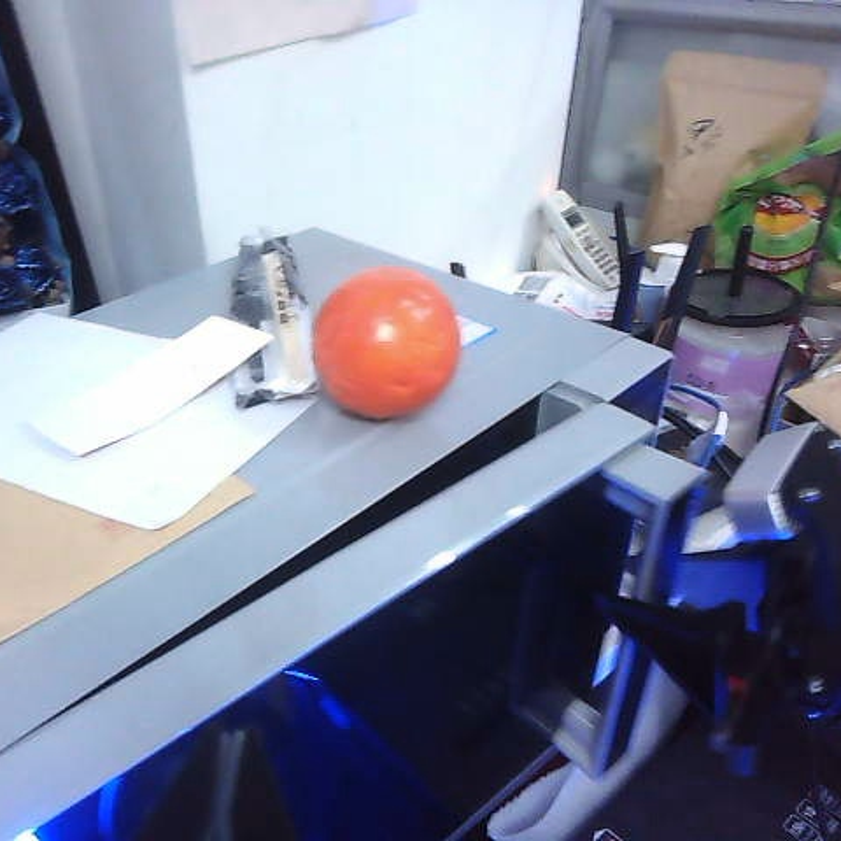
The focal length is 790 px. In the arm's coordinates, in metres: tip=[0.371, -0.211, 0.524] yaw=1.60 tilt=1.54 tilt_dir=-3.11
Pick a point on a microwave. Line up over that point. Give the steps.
Microwave: pixel (86, 614)
Spot straight below the gripper: below the picture
Gap right in the picture ≈ -0.095 m
Gap up in the picture ≈ 0.170 m
Picture right, in the arm's axes = (cos(yaw), sin(yaw)) = (cos(1.60), sin(1.60)) = (-0.029, 1.000)
Picture up, in the arm's axes = (-sin(yaw), cos(yaw)) = (-1.000, -0.029)
Move = gap right * picture right + gap up * picture up = -0.095 * (-0.029, 1.000) + 0.170 * (-1.000, -0.029) = (-0.167, -0.100) m
Target = tip + move = (0.371, -0.211) + (-0.167, -0.100) = (0.204, -0.311) m
Distance to move = sqrt((-0.167)^2 + (-0.100)^2) = 0.195 m
Lined up before the move (within 0.02 m)? 0.195 >= 0.02, so no
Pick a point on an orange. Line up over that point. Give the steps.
Orange: pixel (386, 342)
Spot straight below the gripper: below the picture
Gap right in the picture ≈ 0.034 m
Gap up in the picture ≈ 0.281 m
Picture right, in the arm's axes = (cos(yaw), sin(yaw)) = (cos(1.60), sin(1.60)) = (-0.029, 1.000)
Picture up, in the arm's axes = (-sin(yaw), cos(yaw)) = (-1.000, -0.029)
Move = gap right * picture right + gap up * picture up = 0.034 * (-0.029, 1.000) + 0.281 * (-1.000, -0.029) = (-0.282, 0.026) m
Target = tip + move = (0.371, -0.211) + (-0.282, 0.026) = (0.089, -0.185) m
Distance to move = sqrt((-0.282)^2 + 0.026^2) = 0.283 m
Lined up before the move (within 0.02 m)? 0.283 >= 0.02, so no
